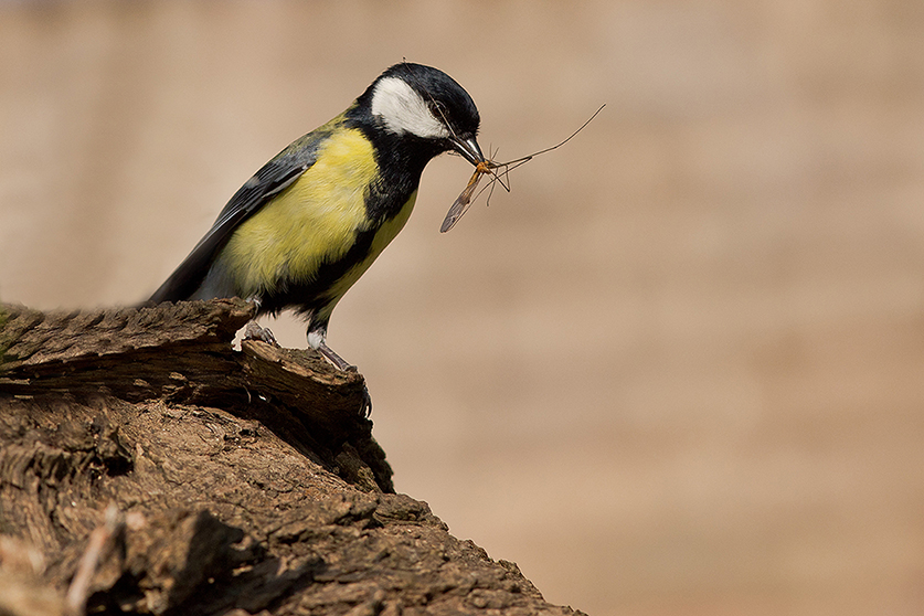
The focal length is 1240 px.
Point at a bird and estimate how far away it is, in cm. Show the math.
Pixel: (330, 203)
Edges: (148, 303), (459, 87)
Span in pixels = sqrt((459 - 148)^2 + (303 - 87)^2) = 379 px
Real span ≈ 9.8 cm
Depth = focal length * real span / span in pixels = 1240 * 9.8 / 379 = 32.1 cm
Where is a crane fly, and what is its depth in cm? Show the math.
Pixel: (495, 178)
Edges: (439, 229), (605, 105)
Span in pixels = sqrt((605 - 439)^2 + (229 - 105)^2) = 207 px
Real span ≈ 5.4 cm
Depth = focal length * real span / span in pixels = 1240 * 5.4 / 207 = 32.3 cm
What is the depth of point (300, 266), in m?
0.31
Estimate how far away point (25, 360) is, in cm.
23.5
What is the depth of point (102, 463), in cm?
22.4
